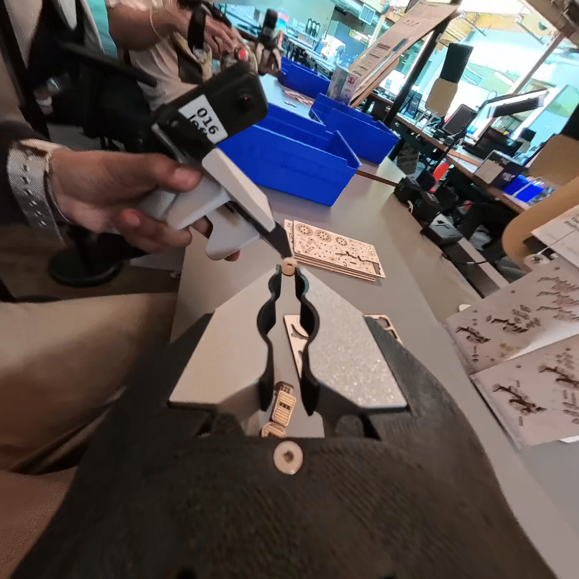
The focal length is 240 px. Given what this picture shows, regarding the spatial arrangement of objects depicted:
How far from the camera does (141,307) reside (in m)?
0.382

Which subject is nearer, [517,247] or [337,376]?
[337,376]

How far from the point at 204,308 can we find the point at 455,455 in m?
0.249

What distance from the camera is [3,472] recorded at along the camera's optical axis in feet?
0.748

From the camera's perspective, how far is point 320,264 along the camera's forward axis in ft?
1.259

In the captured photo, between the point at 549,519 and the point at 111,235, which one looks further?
the point at 549,519

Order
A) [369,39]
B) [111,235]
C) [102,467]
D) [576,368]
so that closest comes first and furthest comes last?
[102,467] → [111,235] → [576,368] → [369,39]

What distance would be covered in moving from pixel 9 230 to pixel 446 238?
1.633 metres

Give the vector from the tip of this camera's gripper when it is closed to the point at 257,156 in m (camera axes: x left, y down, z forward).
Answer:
(0.059, -0.230, 0.295)

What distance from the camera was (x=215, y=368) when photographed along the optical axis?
0.073m

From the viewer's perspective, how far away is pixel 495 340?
336 mm

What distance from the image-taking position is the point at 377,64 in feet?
3.258

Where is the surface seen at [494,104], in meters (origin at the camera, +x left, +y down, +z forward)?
(-1.424, -1.287, 1.690)

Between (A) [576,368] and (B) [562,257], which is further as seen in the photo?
(B) [562,257]

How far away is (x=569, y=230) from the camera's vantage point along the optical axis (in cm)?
32.0

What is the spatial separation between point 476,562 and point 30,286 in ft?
4.290

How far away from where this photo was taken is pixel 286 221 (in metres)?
0.425

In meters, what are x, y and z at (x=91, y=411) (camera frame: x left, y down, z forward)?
(0.253, 0.156, 0.310)

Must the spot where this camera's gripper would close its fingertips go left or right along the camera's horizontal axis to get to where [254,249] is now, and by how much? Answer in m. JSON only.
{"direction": "left", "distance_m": 0.052}

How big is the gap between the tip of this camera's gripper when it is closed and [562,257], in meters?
0.393

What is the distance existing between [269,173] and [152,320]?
0.341 metres

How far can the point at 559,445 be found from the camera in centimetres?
31.7

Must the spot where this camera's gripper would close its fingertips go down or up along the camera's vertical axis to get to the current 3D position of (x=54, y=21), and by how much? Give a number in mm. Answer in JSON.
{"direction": "up", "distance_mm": 827}

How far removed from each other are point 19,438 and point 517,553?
0.399 metres

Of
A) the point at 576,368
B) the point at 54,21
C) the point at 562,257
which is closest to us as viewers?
the point at 576,368

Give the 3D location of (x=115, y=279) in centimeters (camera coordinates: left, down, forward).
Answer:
(74.1, -4.2, 103.2)

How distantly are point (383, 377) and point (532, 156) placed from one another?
3549mm
